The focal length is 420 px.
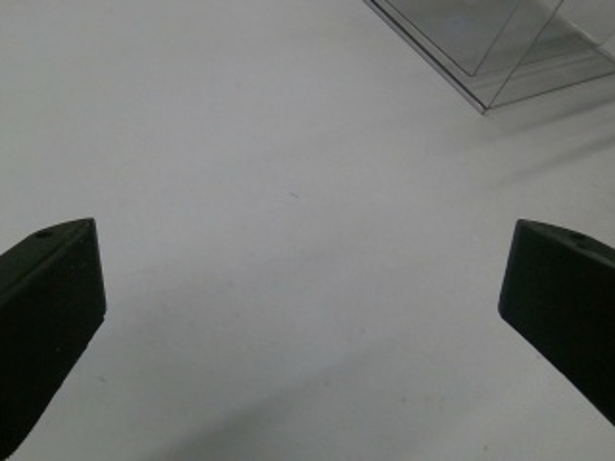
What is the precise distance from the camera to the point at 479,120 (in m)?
0.26

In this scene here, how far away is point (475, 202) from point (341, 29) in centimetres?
15.5

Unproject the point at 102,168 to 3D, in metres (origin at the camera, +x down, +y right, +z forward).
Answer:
(-0.028, -0.091, 0.177)

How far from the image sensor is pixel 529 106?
0.907 ft

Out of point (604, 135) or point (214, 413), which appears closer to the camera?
point (214, 413)

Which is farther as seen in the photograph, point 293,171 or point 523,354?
point 293,171

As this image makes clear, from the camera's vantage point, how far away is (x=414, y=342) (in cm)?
16.3

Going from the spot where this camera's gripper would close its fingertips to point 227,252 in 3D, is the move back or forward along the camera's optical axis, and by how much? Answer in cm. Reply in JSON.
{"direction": "forward", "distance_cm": 5.5}

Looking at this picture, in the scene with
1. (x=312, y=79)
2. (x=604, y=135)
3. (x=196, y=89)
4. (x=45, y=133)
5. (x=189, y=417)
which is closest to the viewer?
(x=189, y=417)

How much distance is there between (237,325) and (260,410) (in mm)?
30

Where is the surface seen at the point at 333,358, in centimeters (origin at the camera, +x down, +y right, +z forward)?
(4.6, 0.9, 15.3)

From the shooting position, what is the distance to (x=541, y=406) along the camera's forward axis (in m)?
0.16

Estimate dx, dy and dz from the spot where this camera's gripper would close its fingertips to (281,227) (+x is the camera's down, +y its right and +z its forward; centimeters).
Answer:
(-0.8, -1.3, 6.8)

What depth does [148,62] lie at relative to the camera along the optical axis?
22.5cm

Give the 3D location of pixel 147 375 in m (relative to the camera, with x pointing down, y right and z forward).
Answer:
(0.048, -0.053, 0.134)

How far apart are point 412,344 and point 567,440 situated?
59 millimetres

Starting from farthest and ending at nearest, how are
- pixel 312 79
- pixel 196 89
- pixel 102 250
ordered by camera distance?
1. pixel 312 79
2. pixel 196 89
3. pixel 102 250

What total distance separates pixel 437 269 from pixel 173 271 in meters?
0.11

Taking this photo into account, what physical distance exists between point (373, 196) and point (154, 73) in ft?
0.44

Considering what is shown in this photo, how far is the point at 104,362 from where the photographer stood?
0.436ft

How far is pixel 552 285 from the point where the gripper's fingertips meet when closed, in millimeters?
54

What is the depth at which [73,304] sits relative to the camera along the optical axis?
74 millimetres

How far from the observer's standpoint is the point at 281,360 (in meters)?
0.15

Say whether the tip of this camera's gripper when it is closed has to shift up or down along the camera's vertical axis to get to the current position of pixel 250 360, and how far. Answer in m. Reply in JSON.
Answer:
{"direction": "down", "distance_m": 0.039}

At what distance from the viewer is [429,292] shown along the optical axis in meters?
0.18

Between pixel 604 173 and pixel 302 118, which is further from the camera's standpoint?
pixel 604 173

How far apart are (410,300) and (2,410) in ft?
0.47
